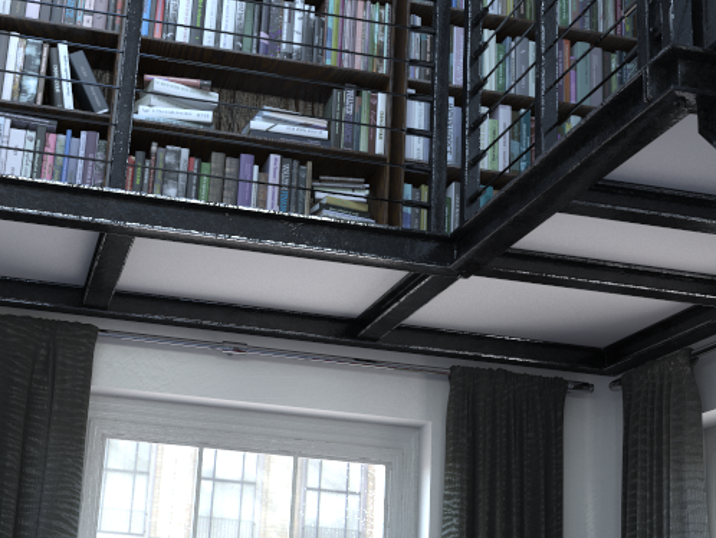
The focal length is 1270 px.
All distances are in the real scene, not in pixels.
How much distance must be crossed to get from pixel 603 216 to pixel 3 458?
6.20 ft

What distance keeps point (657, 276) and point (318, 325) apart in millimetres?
1140

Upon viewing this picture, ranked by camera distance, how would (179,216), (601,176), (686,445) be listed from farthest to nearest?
(686,445) → (179,216) → (601,176)

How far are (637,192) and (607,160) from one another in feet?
1.21

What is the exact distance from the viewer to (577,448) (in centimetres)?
436

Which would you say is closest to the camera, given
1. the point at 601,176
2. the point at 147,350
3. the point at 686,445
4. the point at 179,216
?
the point at 601,176

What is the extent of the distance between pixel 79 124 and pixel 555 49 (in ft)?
5.44

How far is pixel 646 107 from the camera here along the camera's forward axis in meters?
2.39

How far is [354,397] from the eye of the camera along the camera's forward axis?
4190 mm

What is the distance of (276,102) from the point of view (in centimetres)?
439

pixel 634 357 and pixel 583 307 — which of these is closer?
pixel 583 307

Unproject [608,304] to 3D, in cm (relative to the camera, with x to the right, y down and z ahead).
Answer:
(75, 11, 389)

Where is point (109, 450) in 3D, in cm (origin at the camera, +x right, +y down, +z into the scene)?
(-80, 59, 406)

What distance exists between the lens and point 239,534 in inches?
162

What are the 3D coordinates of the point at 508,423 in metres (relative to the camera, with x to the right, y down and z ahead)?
(0.49, 0.51, 4.21)

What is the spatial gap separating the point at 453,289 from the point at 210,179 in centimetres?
84

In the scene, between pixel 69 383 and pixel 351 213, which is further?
pixel 351 213

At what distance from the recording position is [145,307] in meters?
4.02

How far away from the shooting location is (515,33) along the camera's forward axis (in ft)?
14.8

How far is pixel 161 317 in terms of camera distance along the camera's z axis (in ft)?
13.1

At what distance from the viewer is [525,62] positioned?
14.4 feet

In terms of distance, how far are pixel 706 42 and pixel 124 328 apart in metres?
2.23

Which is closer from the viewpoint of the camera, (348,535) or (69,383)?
(69,383)
